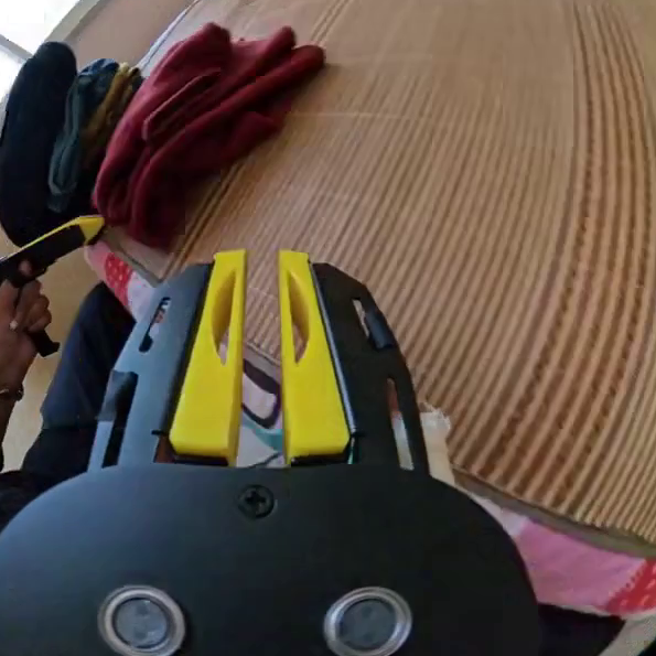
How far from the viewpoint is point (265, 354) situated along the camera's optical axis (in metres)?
0.233

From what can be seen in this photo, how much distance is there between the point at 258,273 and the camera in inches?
9.98

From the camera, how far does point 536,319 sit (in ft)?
0.552

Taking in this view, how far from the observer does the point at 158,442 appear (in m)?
0.059

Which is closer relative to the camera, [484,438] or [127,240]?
[484,438]

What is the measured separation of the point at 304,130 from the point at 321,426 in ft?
0.952

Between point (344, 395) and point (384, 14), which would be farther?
point (384, 14)

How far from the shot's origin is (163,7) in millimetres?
746

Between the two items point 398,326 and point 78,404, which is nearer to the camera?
point 398,326

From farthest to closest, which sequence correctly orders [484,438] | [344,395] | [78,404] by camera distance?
[78,404], [484,438], [344,395]

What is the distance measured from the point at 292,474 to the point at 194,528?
0.020m

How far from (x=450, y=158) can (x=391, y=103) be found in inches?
3.36

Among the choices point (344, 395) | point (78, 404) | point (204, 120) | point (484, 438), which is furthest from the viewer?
point (78, 404)

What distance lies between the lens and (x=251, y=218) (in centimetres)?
27.0

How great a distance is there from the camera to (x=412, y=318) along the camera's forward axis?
200mm

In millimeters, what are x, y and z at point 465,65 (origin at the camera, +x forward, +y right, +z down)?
(204, 141, -222)

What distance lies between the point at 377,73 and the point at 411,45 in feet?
0.175

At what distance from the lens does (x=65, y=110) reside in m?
0.275

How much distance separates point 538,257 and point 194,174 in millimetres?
336

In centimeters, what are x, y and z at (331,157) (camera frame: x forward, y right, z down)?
(24.6, 0.8, -14.8)

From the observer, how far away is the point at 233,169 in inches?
11.65

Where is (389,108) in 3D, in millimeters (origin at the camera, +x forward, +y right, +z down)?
(230, 65, -189)
